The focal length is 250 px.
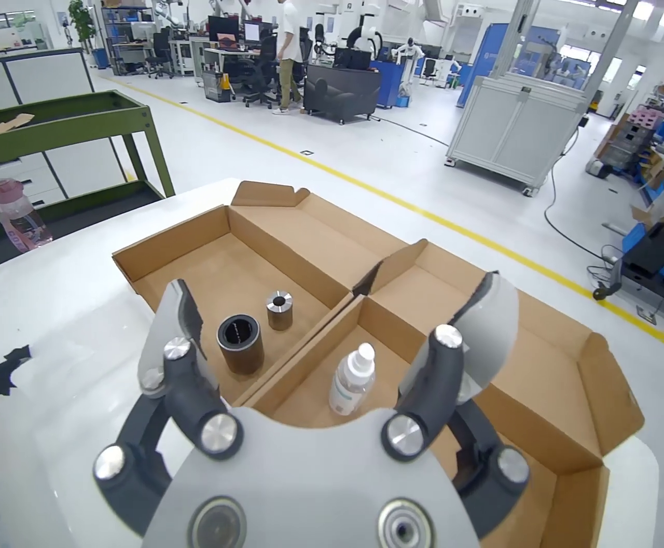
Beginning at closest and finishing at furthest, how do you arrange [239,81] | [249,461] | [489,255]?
1. [249,461]
2. [489,255]
3. [239,81]

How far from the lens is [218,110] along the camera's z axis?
10.676 feet

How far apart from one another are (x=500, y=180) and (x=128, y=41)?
6.46 meters

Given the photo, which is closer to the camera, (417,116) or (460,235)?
(460,235)

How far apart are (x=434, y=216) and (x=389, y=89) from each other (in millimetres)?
2989

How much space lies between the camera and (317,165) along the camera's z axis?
2.23m

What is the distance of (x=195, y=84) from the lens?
4.36 metres

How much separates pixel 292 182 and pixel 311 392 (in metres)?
1.84

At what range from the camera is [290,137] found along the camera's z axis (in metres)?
2.70

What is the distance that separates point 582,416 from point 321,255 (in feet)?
1.33

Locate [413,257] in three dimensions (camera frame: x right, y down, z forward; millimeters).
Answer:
(166, -5, 471)

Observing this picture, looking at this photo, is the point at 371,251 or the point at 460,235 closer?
the point at 371,251

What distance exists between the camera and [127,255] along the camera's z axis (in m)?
0.39

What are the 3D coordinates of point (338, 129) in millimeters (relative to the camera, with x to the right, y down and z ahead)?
(157, -1617, 3060)

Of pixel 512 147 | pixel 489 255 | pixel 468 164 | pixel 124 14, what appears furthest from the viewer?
pixel 124 14

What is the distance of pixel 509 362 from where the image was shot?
31.2cm

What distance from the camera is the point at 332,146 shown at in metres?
2.63

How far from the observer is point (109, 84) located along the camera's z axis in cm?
373.6

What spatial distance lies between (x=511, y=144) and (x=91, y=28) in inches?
278.59

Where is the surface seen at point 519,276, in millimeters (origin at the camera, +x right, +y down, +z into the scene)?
(1137, 99, 1400)

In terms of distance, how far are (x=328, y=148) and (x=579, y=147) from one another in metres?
4.24

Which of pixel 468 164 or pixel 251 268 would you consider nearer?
pixel 251 268

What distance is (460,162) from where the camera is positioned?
2617 millimetres
